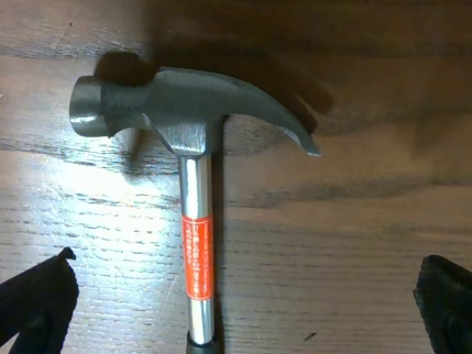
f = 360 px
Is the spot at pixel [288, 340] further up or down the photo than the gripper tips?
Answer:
down
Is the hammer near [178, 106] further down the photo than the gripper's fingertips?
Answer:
no
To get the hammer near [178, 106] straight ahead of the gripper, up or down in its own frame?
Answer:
up
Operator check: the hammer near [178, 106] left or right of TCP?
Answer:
left
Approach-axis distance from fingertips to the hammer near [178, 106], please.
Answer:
0.7 in
